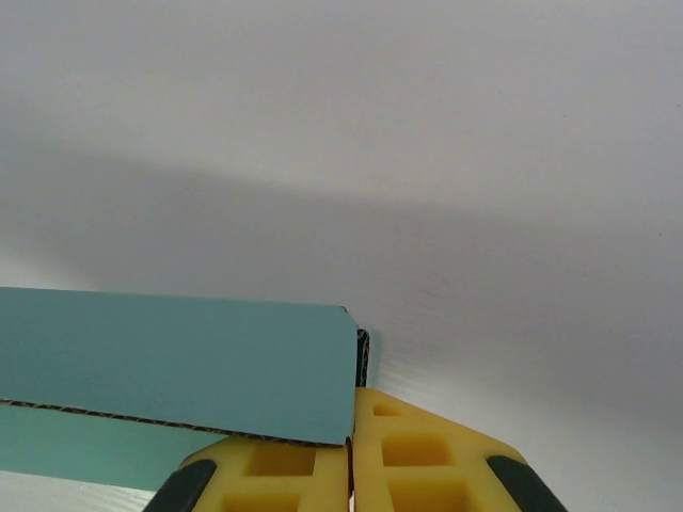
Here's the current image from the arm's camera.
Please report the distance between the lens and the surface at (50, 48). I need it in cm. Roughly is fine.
25 cm

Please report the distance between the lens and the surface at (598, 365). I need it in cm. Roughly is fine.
18 cm

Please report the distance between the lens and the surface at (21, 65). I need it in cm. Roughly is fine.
25 cm

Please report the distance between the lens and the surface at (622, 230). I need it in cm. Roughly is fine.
19 cm

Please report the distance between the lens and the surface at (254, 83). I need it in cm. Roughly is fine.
23 cm

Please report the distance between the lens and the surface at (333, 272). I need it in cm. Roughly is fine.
20 cm

